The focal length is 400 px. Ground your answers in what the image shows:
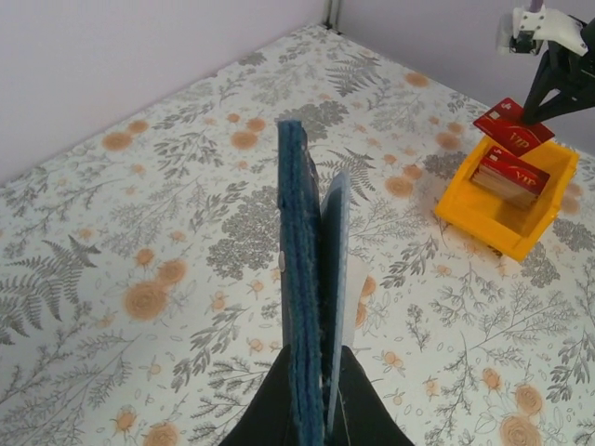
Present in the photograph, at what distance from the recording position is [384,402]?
38.9 centimetres

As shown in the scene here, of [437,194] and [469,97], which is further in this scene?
[469,97]

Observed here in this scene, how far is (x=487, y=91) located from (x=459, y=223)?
0.407 m

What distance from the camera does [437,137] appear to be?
645mm

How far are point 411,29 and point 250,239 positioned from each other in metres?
0.580

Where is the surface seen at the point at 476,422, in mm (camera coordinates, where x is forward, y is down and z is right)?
(384, 194, 174)

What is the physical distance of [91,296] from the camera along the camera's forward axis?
1.426 ft

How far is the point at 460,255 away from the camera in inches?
19.89

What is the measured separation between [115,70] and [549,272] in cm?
63.8

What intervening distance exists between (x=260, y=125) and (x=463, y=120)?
1.142 feet

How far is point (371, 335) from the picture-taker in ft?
1.410

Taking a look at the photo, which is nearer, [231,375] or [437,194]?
[231,375]

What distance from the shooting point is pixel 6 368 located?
0.384m

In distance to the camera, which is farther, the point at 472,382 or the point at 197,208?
the point at 197,208

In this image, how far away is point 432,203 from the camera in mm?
557

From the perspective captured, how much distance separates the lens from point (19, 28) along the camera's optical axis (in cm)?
43.9

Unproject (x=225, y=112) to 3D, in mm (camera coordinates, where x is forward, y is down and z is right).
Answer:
(641, -174, -114)

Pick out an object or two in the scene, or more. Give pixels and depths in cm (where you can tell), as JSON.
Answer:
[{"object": "red credit card", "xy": [514, 124], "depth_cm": 47.8}, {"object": "card holder", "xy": [294, 279]}]
